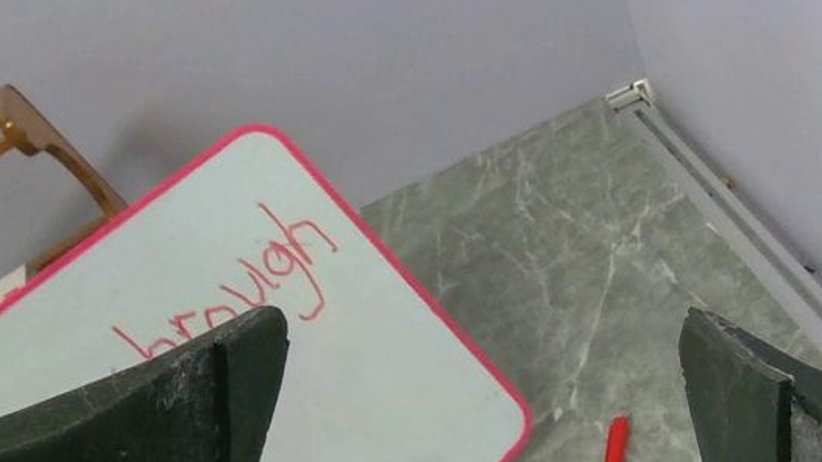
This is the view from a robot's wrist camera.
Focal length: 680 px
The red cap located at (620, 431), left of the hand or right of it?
Hmm, right.

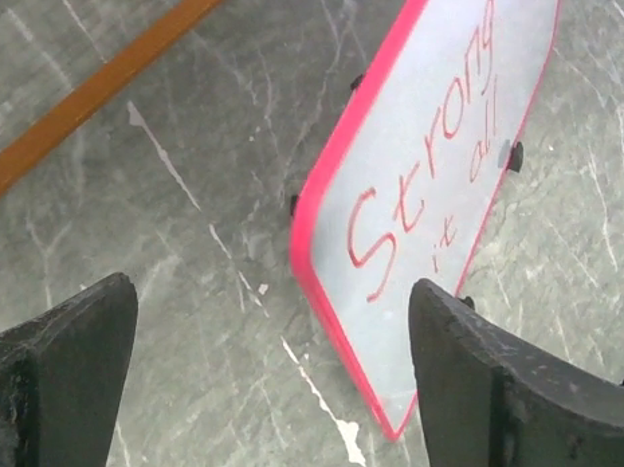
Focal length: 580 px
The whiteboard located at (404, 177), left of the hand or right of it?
Hmm, right.

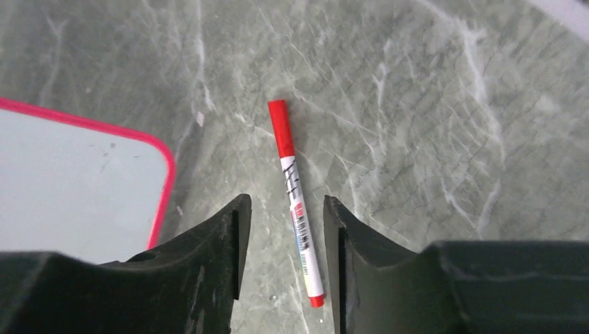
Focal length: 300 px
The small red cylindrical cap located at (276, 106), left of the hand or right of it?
Hmm, left.

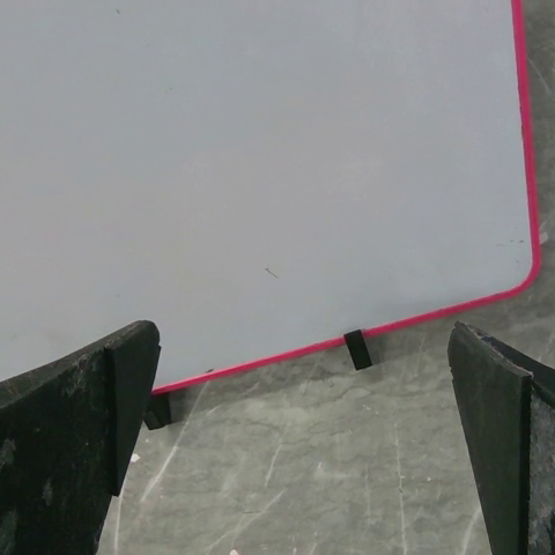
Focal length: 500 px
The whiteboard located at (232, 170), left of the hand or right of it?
Hmm, left.

